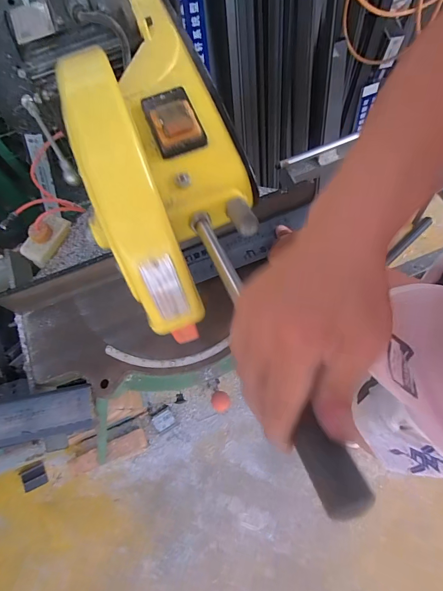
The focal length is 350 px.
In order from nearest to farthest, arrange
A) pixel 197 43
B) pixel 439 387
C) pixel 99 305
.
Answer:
pixel 439 387
pixel 99 305
pixel 197 43

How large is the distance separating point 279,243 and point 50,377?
0.44 metres

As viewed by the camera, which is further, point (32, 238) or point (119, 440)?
point (119, 440)

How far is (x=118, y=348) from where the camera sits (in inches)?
22.91

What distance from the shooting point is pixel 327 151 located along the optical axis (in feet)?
2.20

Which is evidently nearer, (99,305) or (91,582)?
(99,305)

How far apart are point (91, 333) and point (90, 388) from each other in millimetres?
91

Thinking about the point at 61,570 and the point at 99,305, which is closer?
the point at 99,305

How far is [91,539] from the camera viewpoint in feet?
3.88

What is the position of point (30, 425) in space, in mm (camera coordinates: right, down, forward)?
(-298, 202, 529)

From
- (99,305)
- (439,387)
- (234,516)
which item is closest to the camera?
(439,387)

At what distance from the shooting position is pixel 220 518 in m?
1.21

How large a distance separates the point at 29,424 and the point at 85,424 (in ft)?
0.27

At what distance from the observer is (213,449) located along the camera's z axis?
1306mm

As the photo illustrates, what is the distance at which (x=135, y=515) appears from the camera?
1204 millimetres

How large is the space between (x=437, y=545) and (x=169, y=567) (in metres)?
0.87

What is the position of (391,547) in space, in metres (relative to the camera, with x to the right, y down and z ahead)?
(0.560, 0.832, 1.176)

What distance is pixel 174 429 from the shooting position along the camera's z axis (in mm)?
1288

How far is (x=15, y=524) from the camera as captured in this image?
1174 mm

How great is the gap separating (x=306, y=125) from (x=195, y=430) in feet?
3.71

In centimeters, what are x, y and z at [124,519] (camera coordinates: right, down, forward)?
(-34.1, 78.3, 120.1)

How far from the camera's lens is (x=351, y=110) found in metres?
1.22

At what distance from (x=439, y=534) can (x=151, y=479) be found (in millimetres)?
958
